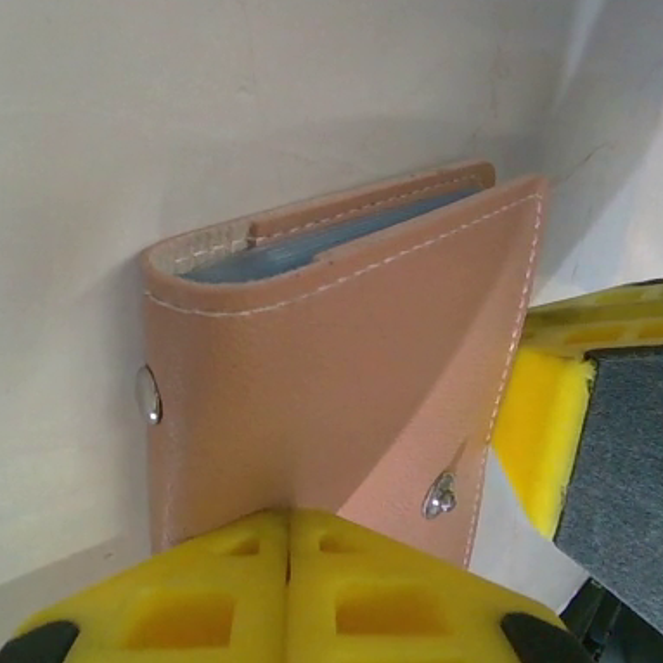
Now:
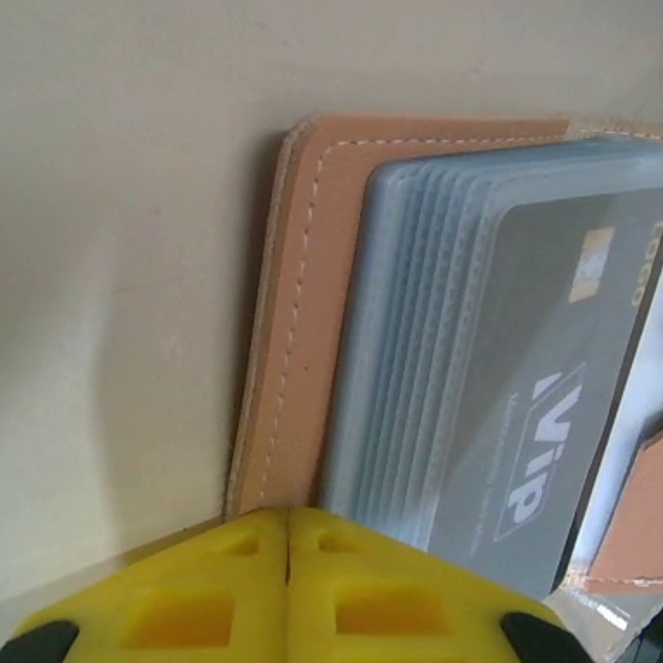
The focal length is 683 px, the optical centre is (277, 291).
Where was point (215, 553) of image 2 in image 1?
on the gripper
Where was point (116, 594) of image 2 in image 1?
on the gripper
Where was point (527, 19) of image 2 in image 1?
[311, 32]
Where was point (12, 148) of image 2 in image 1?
out of view
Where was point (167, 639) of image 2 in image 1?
on the gripper
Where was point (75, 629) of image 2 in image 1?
on the gripper
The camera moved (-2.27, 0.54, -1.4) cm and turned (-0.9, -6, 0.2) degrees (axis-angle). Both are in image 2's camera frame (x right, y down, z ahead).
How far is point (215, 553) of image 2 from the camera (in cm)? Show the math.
Same point in image 1: it moves with the camera, so can't triangulate
Depth by eye ≈ 7.8 cm
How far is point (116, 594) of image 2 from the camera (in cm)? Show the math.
Same point in image 1: it moves with the camera, so can't triangulate
Depth by eye ≈ 6.9 cm
